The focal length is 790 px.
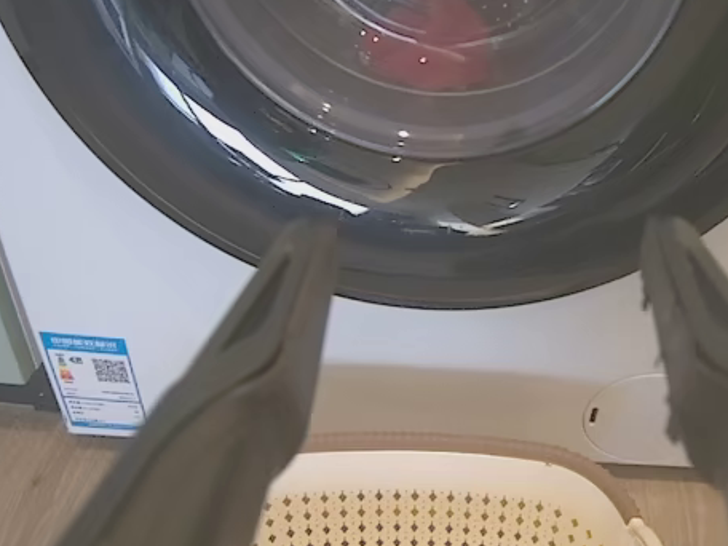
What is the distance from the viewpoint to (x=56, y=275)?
622 millimetres

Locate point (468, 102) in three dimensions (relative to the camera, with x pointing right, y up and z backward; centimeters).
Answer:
(6.4, 10.5, -48.0)

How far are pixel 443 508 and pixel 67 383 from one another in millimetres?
326

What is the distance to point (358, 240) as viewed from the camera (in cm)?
51.3

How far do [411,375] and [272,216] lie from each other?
0.192 meters

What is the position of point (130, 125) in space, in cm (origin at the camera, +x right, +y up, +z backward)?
(-13.8, 8.9, -49.3)

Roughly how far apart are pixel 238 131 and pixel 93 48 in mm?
93

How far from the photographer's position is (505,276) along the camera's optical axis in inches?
19.84

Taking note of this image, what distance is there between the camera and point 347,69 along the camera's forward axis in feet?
1.606

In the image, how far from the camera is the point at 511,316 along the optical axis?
1.895 ft

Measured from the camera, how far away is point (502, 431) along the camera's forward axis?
664 mm

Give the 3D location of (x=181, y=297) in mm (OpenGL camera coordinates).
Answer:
(-130, -15, -616)

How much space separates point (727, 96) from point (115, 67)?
13.85 inches

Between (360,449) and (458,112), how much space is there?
23.9cm

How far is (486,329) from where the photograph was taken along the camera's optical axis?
23.23 inches

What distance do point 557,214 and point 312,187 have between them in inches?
6.08

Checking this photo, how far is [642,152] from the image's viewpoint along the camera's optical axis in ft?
1.436

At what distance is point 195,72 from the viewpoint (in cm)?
48.3
